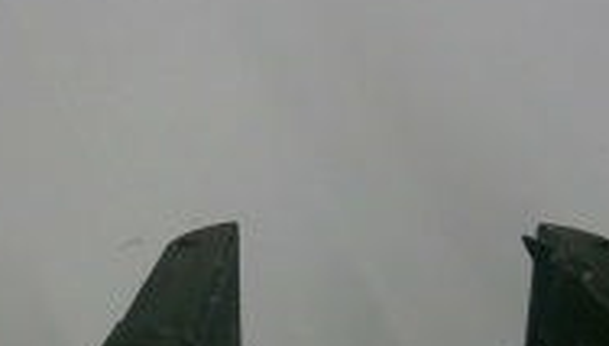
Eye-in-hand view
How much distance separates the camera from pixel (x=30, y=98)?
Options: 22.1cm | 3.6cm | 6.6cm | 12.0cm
22.1cm
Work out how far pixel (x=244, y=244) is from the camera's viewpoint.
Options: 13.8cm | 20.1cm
20.1cm
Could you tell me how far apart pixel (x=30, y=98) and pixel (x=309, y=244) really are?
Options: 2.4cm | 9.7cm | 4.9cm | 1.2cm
9.7cm
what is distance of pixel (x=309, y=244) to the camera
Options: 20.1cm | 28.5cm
20.1cm
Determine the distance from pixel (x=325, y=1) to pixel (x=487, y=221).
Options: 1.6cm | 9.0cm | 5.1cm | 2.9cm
9.0cm
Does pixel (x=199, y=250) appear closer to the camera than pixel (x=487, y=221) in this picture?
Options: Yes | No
Yes
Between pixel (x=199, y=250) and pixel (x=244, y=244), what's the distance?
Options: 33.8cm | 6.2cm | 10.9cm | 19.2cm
10.9cm
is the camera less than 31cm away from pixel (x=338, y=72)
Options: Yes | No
Yes
